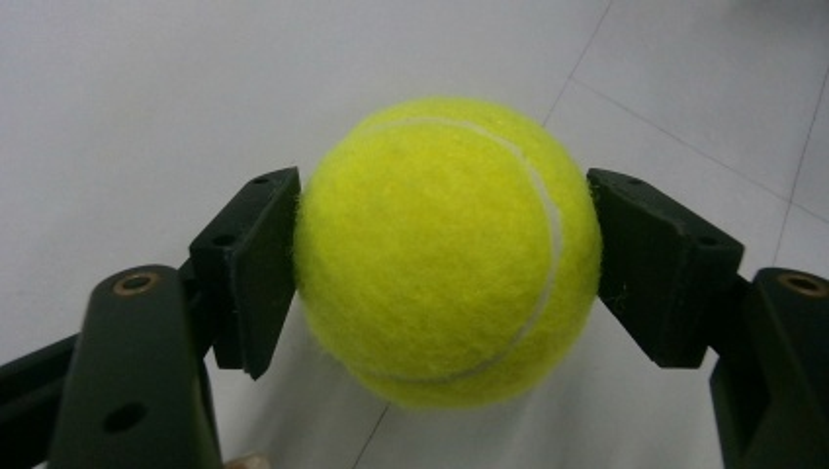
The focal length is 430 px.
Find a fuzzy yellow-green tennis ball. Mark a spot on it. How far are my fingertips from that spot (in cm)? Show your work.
Where the fingertips would meet: pixel (433, 216), depth: about 10.8 cm
Fuzzy yellow-green tennis ball: pixel (446, 243), depth: about 7.8 cm
Forward = object depth - fingertip depth = 7.8 - 10.8 = -3.0 cm
Right of the fingertips: about 0.1 cm
Down from the fingertips: about 0.6 cm
Distance = sqrt(forward^2 + right^2 + down^2) = sqrt((-3.0)^2 + 0.1^2 + 0.6^2) = 3.1 cm
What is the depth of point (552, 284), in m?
0.081
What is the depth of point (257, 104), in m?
0.141
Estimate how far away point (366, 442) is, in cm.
11.3
